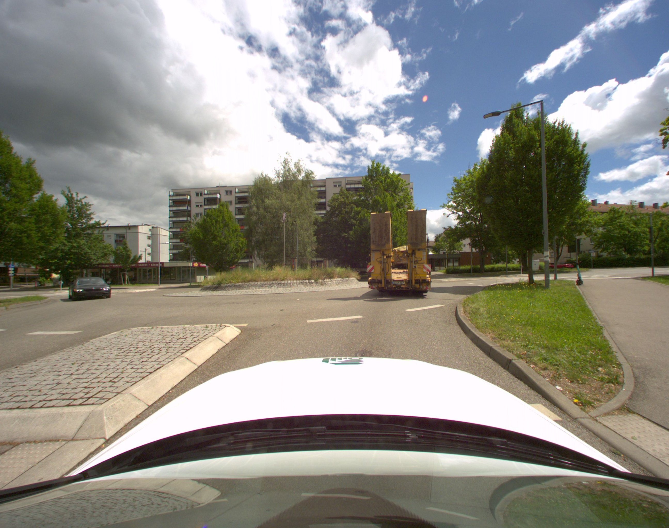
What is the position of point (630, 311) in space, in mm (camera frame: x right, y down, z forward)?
(7126, 1172, 6126)

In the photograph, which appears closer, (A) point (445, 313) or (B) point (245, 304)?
(A) point (445, 313)

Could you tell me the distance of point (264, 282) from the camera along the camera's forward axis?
14.3 meters

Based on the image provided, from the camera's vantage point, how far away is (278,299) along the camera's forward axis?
33.8 feet

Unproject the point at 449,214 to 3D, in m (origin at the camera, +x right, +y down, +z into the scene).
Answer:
(16.79, -7.20, 38.14)

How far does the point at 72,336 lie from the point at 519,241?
17.9 meters

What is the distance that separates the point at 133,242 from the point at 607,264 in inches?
4674

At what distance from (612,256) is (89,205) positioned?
10068cm

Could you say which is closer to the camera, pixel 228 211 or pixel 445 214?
pixel 228 211

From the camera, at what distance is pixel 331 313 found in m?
7.08

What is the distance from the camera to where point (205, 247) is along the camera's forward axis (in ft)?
100

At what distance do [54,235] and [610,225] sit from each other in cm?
7303

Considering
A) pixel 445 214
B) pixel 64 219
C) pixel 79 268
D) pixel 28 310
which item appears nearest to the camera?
pixel 28 310

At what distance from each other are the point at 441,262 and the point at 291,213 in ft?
102

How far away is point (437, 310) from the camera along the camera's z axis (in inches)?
283

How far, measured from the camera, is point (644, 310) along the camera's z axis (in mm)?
6046

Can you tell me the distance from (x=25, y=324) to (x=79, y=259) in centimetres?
4228

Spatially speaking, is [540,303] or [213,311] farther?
[213,311]

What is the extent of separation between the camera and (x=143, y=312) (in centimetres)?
855

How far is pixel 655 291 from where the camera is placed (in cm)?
923

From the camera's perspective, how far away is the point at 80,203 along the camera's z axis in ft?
123

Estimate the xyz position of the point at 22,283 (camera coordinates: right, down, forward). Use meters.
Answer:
(-65.16, 4.17, 51.44)

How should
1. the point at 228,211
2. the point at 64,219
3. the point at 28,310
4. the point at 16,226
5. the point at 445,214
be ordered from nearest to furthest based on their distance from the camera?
the point at 28,310, the point at 16,226, the point at 64,219, the point at 228,211, the point at 445,214
